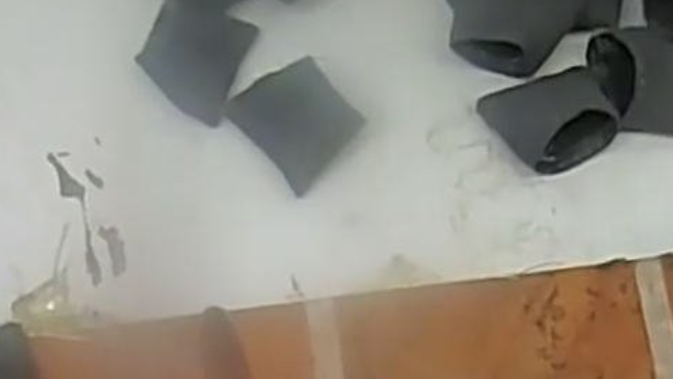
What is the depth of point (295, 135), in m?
0.371
